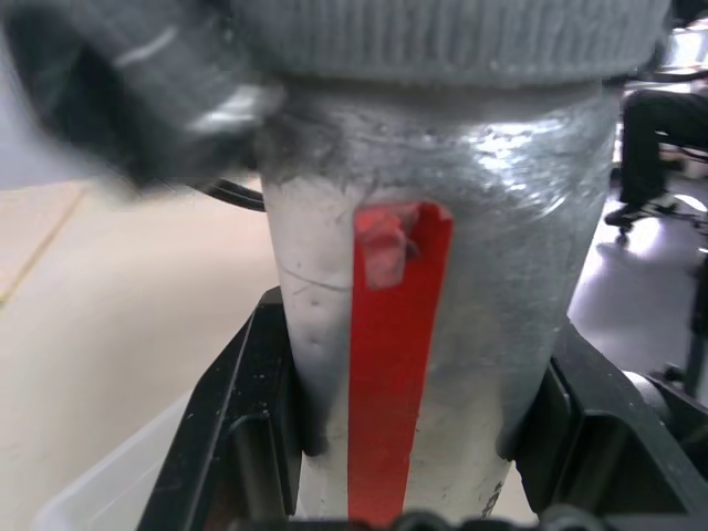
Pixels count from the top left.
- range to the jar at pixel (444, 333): 2 inches
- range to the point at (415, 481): 3 inches
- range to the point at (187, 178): 2 inches
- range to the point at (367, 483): 3 inches
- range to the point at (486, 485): 3 inches
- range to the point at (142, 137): 2 inches
